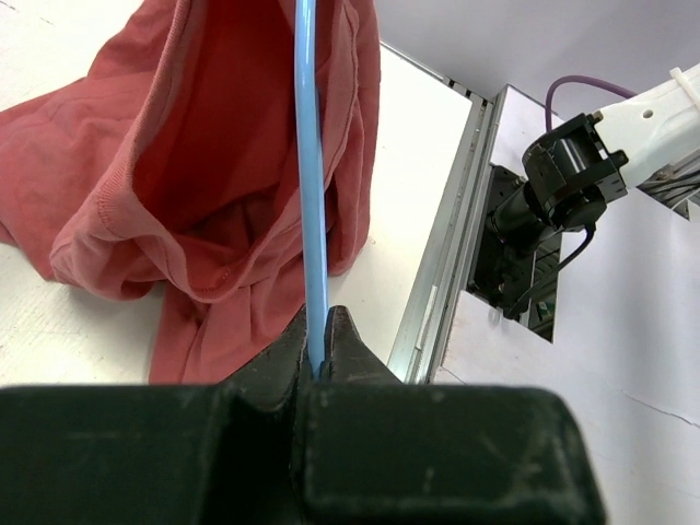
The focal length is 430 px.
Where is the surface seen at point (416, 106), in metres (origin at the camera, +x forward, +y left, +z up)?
(0.559, -0.097, 0.209)

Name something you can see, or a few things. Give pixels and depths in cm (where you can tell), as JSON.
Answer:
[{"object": "metal rail", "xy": [438, 295], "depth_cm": 43.0}, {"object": "t-shirt", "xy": [219, 186]}, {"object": "hanger wire", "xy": [312, 164]}]

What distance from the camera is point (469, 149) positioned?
56.8 centimetres

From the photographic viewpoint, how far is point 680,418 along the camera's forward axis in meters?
0.48

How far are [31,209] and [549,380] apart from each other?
478 mm

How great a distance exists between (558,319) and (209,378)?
1.254 feet

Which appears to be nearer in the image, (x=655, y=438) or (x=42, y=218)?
(x=42, y=218)

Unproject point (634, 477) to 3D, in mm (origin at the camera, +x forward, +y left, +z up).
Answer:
(416, -287, -206)

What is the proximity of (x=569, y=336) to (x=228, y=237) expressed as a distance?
379mm

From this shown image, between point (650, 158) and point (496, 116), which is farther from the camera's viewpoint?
point (496, 116)

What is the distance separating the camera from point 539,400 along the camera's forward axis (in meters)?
0.04

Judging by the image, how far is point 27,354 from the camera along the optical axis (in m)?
0.28

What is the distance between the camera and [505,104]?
63.5cm

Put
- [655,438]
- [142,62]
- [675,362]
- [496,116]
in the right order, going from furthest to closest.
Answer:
1. [496,116]
2. [675,362]
3. [655,438]
4. [142,62]

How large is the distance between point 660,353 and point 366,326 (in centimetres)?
39.0

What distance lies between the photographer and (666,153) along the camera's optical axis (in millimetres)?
350

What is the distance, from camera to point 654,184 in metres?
0.66

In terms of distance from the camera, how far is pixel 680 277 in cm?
60.0
